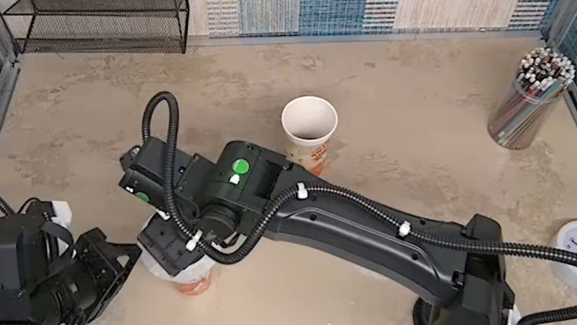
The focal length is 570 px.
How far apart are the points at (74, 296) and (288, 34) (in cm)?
78.9
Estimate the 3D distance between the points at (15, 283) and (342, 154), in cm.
64.4
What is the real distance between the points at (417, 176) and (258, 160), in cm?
56.5
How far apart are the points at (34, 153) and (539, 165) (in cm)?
92.9
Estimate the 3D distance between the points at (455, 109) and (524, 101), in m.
0.171
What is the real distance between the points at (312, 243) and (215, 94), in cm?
65.7
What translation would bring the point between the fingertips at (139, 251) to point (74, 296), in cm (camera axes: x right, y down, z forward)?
-4.1, 1.2, -13.1
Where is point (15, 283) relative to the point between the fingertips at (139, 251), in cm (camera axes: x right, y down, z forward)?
-7.2, -2.6, -20.5
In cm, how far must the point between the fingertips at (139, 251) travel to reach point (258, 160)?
28.9
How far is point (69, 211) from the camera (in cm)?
70.5
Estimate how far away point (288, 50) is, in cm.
122.4
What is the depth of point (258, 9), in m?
1.217
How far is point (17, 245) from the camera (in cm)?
53.5
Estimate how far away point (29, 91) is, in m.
1.149
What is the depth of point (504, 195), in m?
0.993
